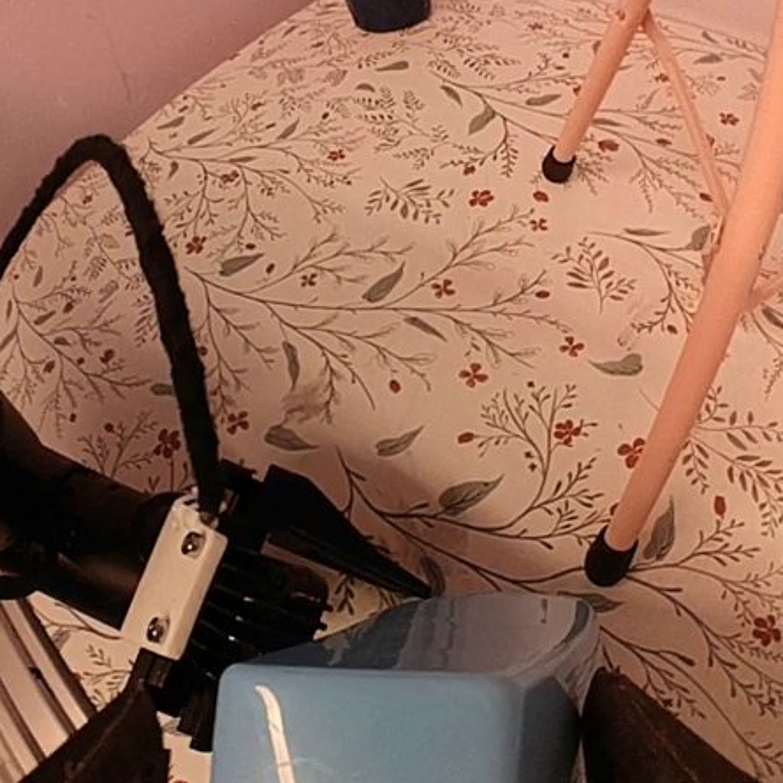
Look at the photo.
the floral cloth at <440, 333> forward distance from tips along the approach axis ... 253 millimeters
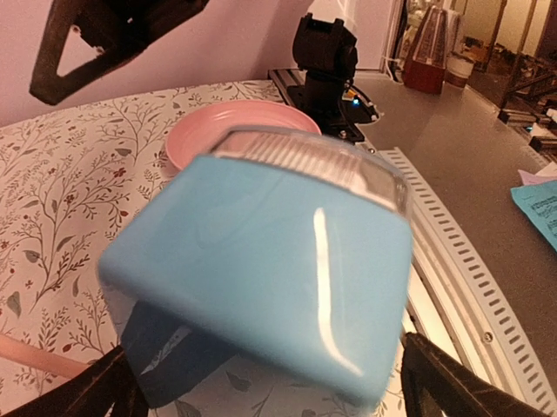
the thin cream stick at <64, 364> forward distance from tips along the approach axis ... 14 millimeters
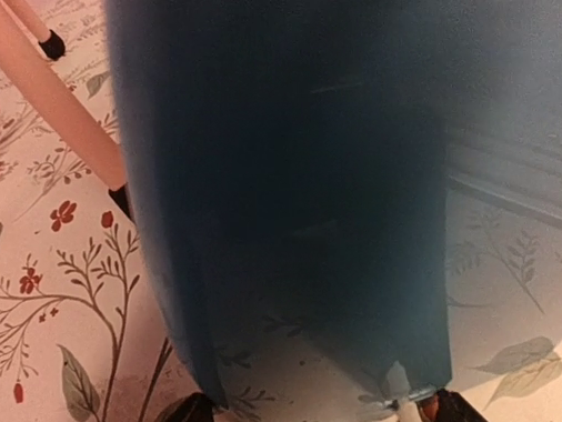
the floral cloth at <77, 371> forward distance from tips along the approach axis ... 12 millimeters
